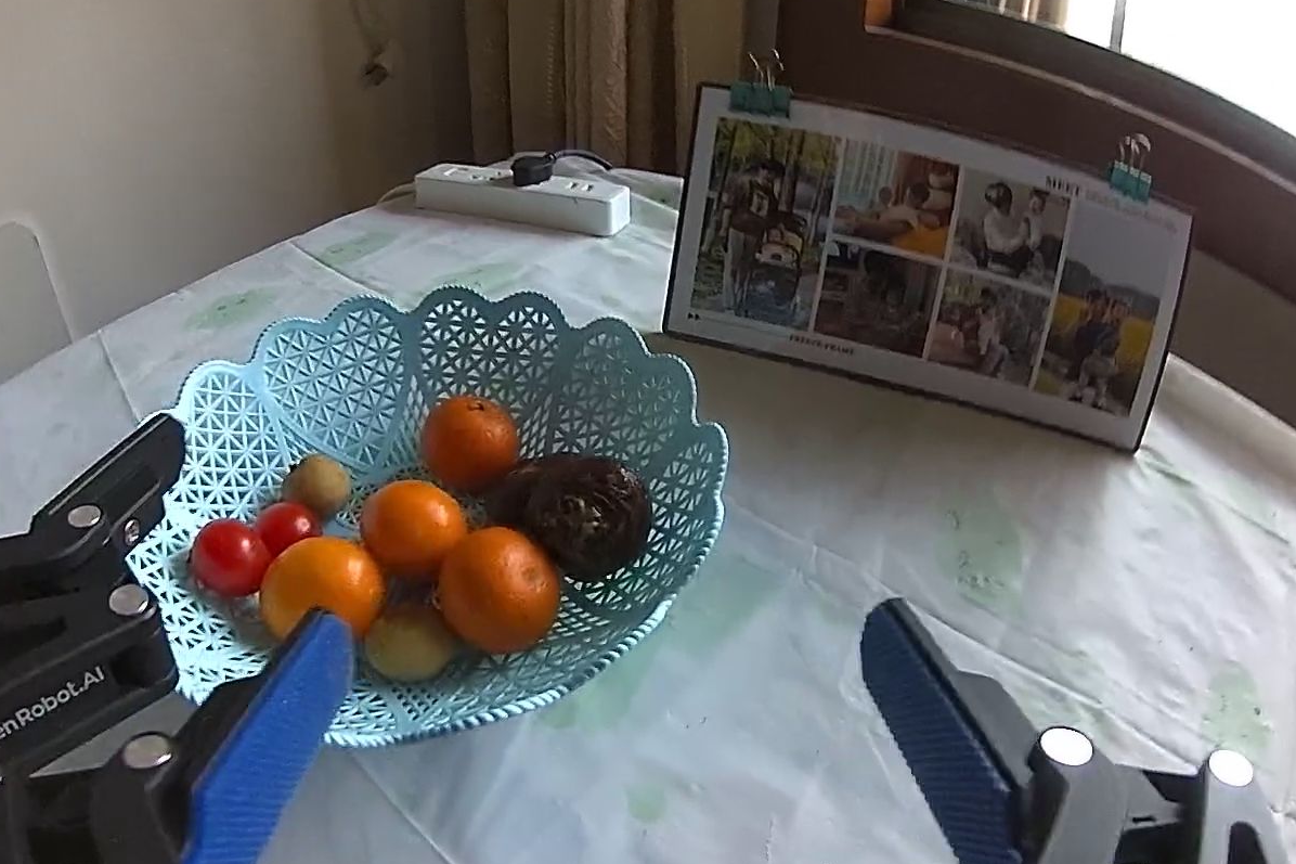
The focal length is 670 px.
Query: If the white power strip located at <567, 204> were picked up and set down at the blue basket located at <350, 385>, which way would it have moved across the image: left or right?
Result: left
Query: Would a robot that picked up the white power strip located at <567, 204> and carried it to the blue basket located at <350, 385> need to move it farther from the camera or closer to the camera?
Result: closer
Query: i need to know: does the small orange fruit located at <494, 580> go farther from the camera or closer to the camera when it's moved to the white power strip located at <567, 204>?
Result: farther
Query: If the robot picked up the blue basket located at <350, 385>, which way would it have to carry it in the image to reach the small orange fruit located at <494, 580>, down or up?
Result: down
Query: To get to the dark wrinkled fruit located at <585, 512>, does the white power strip located at <567, 204> need to travel up or down in the frame?
Result: down
Query: Is the dark wrinkled fruit located at <585, 512> wider than a width of 8 cm? Return a boolean.
Result: false
